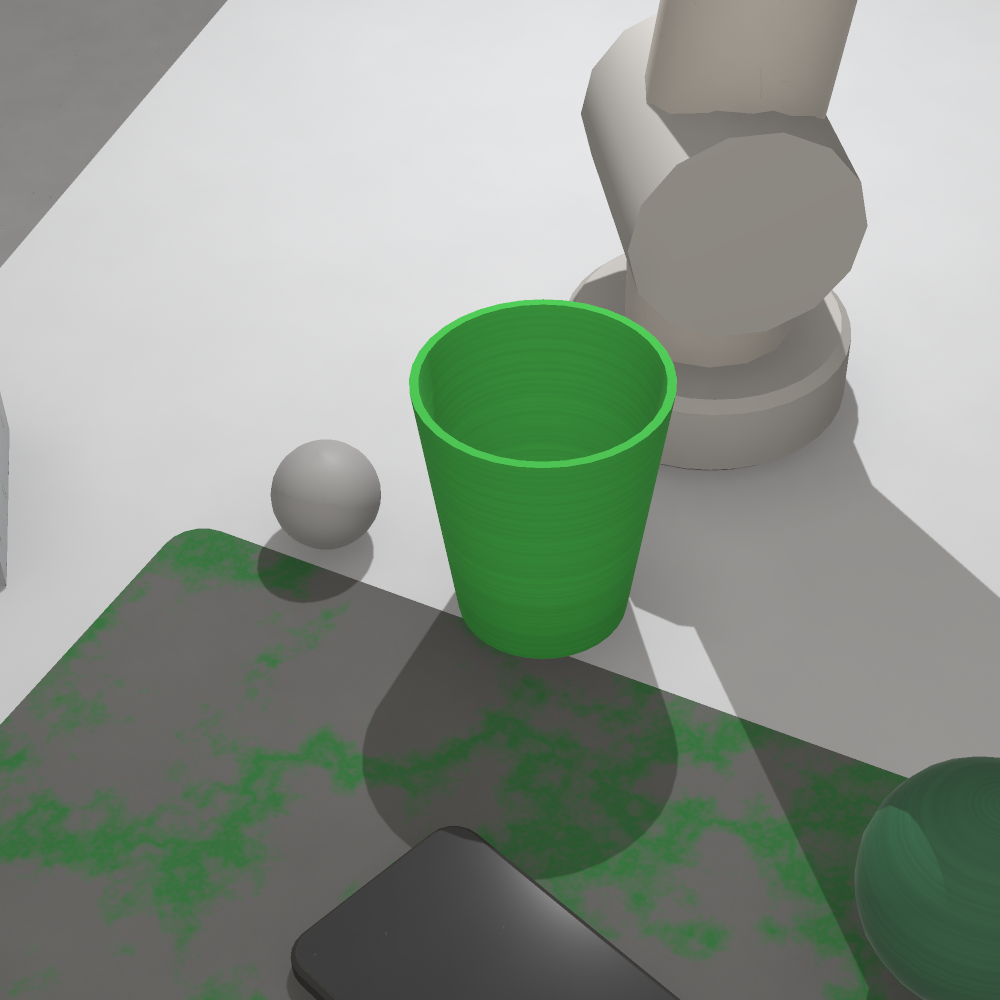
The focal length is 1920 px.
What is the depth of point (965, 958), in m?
0.51
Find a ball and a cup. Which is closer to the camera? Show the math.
Ball: at (325, 494), depth ≈ 67.7 cm
Cup: at (547, 518), depth ≈ 60.4 cm
Depths: 60.4 < 67.7
Answer: cup
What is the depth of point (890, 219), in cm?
85.6
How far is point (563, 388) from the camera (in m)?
0.67
